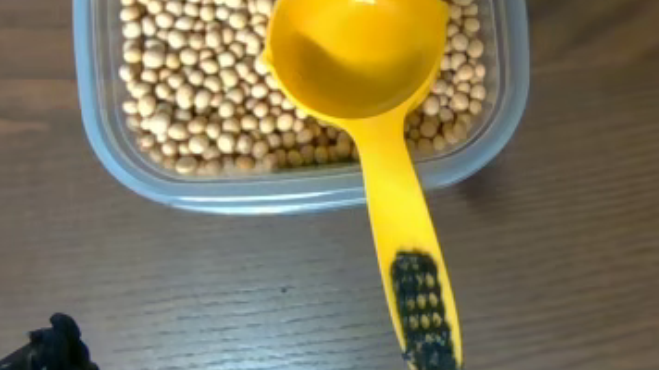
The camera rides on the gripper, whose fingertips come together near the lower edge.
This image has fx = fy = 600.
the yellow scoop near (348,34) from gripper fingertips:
153 mm.
